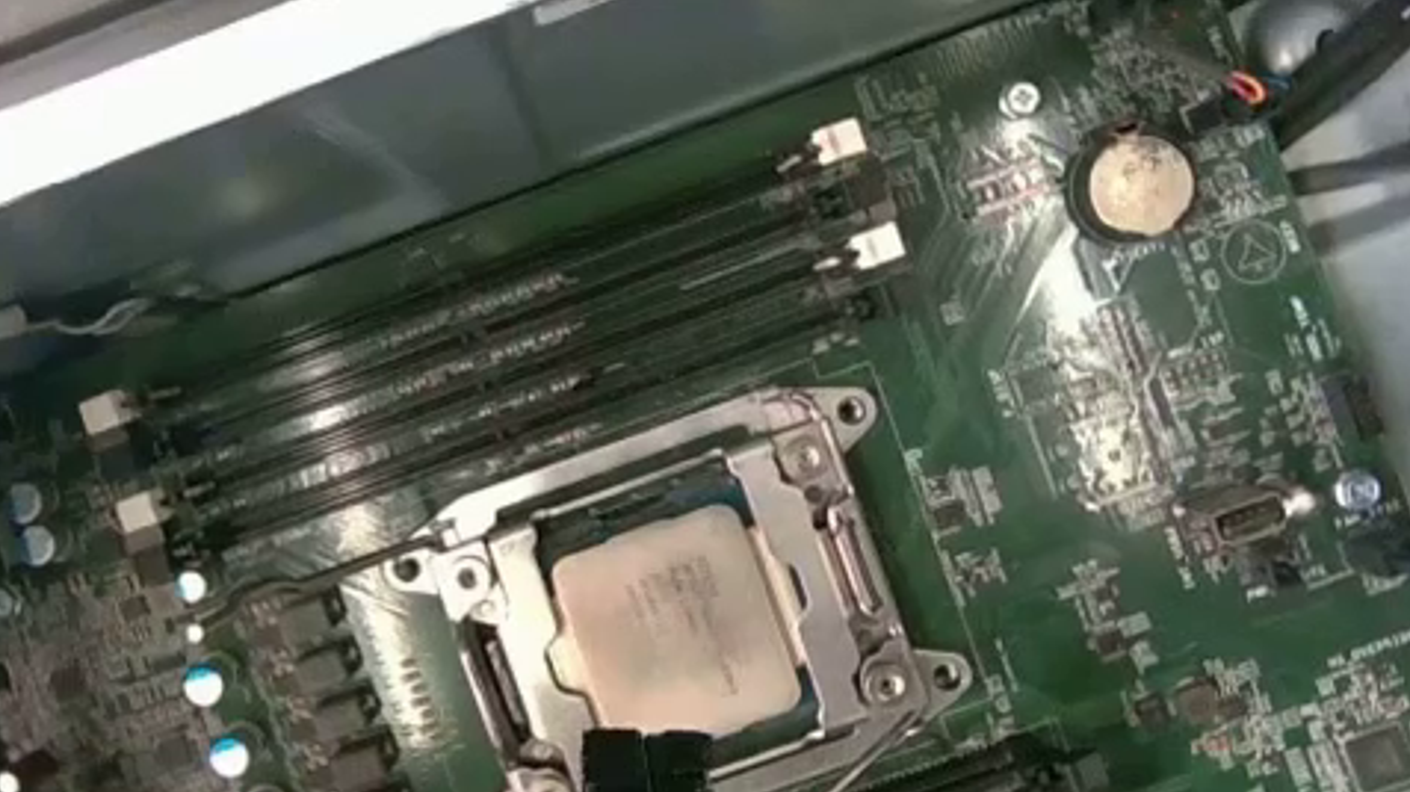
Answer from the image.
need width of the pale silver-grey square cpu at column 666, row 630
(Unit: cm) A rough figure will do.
The pale silver-grey square cpu at column 666, row 630: about 4 cm.
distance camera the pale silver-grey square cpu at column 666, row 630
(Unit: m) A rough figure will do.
The camera is 0.23 m from the pale silver-grey square cpu at column 666, row 630.
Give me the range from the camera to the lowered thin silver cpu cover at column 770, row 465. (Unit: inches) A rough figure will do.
9 in.
